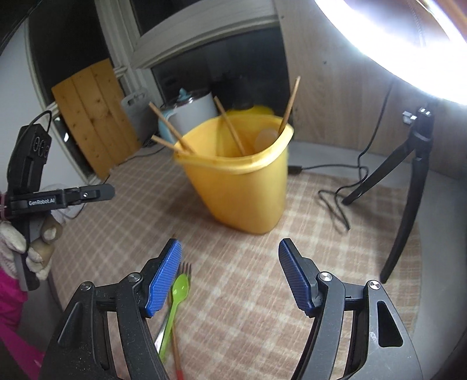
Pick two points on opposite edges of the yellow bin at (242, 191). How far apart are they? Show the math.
Actual size ≈ 17.0 cm
Edges: (224, 223), (236, 115)
Apparent size = √((236 - 224)² + (223 - 115)²) = 109 px
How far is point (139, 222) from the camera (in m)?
0.35
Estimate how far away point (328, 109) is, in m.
0.35
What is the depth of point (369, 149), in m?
0.34
